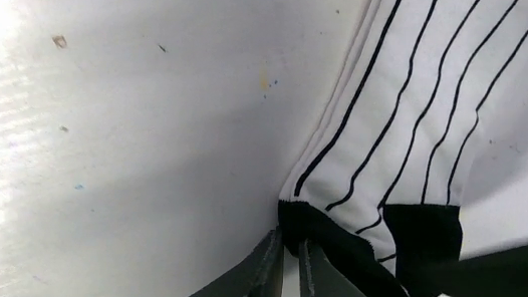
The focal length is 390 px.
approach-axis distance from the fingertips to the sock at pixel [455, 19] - 2.7 in
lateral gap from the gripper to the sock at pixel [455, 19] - Right: 2.5 in
